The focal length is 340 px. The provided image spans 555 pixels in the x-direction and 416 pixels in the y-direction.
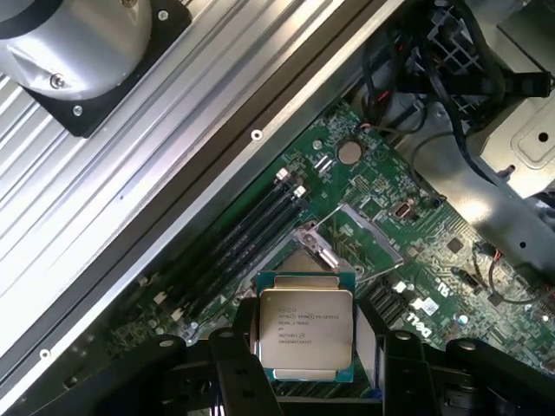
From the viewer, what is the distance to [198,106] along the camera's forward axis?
0.32 metres

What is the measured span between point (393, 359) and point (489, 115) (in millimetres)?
206

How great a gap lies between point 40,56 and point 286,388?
33.4 cm

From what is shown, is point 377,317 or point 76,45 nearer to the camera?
point 377,317

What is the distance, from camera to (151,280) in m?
0.29

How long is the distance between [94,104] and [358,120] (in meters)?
0.24

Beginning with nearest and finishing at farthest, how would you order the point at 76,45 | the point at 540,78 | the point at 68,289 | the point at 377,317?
the point at 377,317 < the point at 68,289 < the point at 540,78 < the point at 76,45

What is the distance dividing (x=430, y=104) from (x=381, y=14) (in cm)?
18.4

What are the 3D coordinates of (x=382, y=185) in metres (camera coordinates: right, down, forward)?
(0.091, -0.022, 0.293)

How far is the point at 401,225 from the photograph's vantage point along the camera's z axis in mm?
293

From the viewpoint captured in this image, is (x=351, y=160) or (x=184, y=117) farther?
(x=184, y=117)

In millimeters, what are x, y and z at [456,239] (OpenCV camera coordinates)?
(154, 24, 291)

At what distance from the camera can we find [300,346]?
0.452 feet

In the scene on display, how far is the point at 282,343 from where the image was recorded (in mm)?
138

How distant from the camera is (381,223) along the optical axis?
0.29m

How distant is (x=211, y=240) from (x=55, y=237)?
0.16 meters

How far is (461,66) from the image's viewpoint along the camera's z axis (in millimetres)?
243

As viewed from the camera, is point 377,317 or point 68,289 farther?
point 68,289

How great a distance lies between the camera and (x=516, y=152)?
20.9 centimetres

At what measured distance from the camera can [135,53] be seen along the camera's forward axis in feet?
0.99

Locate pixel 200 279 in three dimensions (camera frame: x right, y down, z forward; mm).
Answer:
(-67, 60, 300)

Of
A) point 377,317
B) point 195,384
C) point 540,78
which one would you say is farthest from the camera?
point 540,78

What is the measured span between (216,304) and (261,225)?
0.266ft
